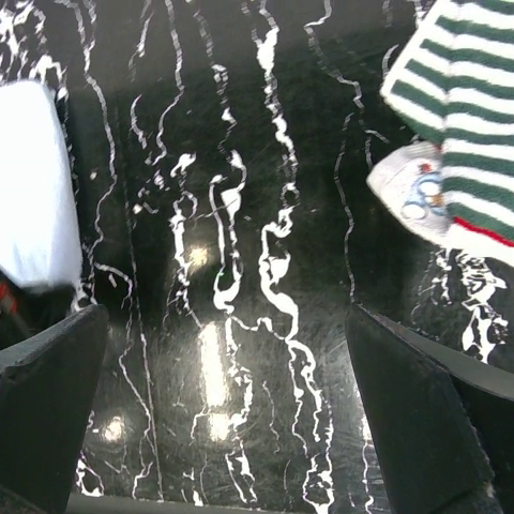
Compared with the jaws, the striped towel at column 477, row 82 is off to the right.
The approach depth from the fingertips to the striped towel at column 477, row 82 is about 157 millimeters.
